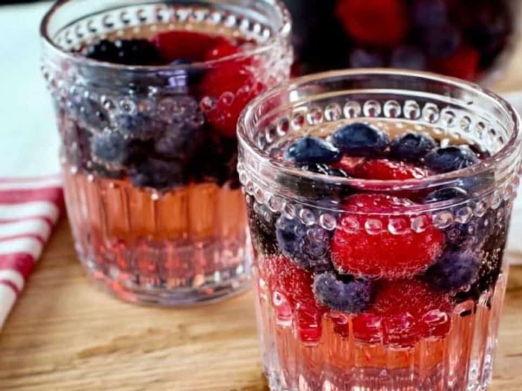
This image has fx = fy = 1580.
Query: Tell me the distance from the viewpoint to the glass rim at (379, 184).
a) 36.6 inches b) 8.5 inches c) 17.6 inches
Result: c
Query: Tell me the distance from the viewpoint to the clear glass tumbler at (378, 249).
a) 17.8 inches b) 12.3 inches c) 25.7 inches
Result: a
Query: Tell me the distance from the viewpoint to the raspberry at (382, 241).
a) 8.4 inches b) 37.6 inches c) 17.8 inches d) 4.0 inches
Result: c
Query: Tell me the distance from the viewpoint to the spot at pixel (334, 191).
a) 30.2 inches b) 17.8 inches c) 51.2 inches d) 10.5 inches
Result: b
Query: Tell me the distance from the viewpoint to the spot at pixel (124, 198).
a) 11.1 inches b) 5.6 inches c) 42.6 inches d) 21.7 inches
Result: d
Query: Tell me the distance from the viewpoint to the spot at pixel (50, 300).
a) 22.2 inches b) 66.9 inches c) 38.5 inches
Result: a
